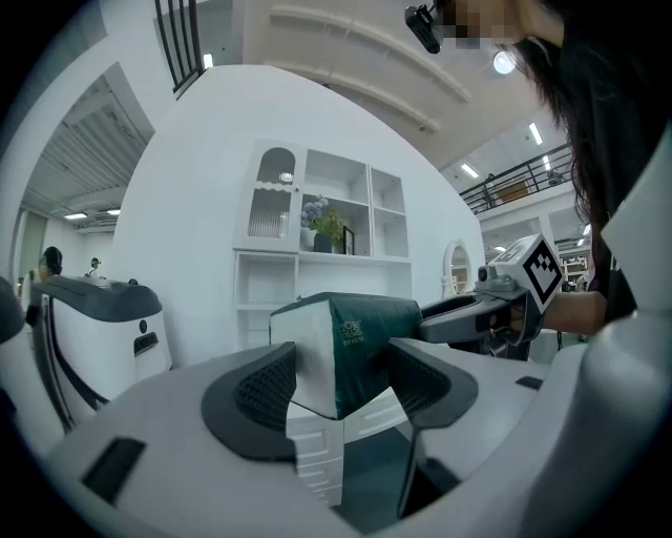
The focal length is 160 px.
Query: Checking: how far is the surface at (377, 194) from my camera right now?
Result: roughly 122.3 cm
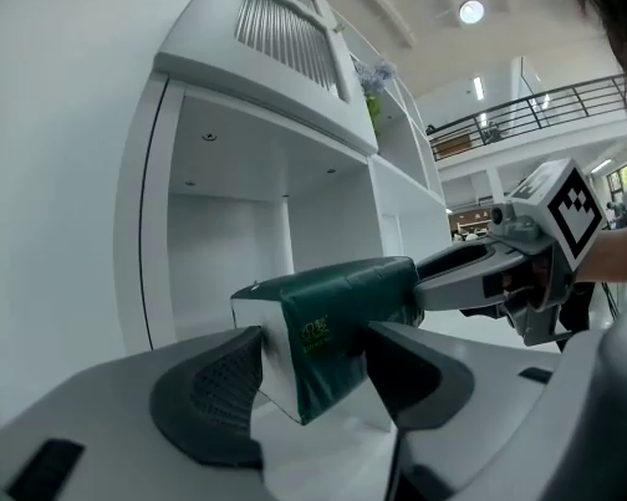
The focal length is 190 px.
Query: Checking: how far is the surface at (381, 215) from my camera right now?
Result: roughly 27.9 cm
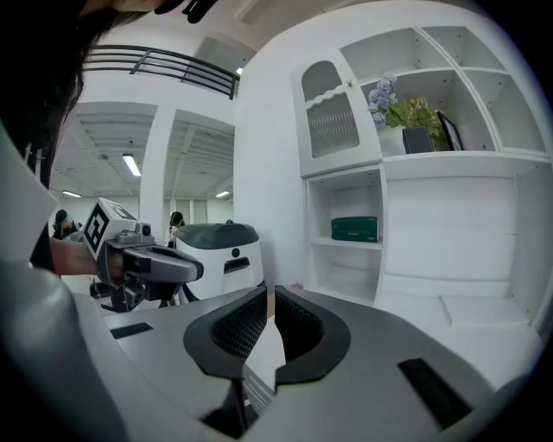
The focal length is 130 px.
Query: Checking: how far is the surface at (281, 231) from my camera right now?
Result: roughly 99.0 cm
